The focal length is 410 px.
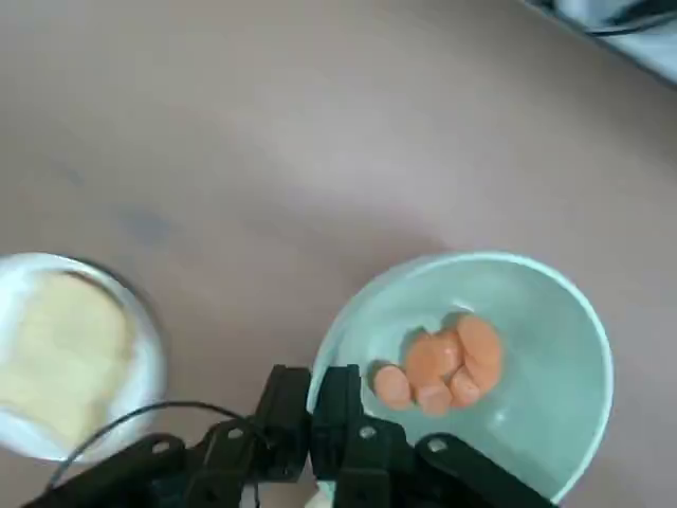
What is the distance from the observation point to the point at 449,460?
0.093 m

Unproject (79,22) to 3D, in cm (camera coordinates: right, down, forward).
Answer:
(-21.9, -19.7, 34.0)

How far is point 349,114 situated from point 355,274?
126 millimetres

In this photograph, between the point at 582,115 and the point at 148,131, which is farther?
the point at 148,131

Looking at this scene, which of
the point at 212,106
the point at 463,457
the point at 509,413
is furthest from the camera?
the point at 212,106

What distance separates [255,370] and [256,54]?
261mm

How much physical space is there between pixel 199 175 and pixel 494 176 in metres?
0.237

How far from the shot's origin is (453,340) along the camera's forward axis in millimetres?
180

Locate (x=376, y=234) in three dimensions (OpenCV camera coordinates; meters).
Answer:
(0.027, -0.019, 0.326)

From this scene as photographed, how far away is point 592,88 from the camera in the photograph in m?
0.293

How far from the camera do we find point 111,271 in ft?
1.181

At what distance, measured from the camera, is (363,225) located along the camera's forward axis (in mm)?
327

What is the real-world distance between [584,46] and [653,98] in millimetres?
62

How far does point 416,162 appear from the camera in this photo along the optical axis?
1.036 ft

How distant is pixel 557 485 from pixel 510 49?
284 millimetres

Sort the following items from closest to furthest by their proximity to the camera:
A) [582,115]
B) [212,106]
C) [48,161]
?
[582,115] → [212,106] → [48,161]

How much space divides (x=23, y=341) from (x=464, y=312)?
0.393 metres

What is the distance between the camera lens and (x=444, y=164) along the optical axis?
0.313m

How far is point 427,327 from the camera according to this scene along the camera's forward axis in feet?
0.599

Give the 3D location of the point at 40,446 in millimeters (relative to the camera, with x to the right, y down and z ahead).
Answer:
(-270, 169, 364)

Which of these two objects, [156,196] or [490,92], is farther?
[156,196]

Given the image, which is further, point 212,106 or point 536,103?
point 212,106

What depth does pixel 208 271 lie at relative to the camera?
0.348 m
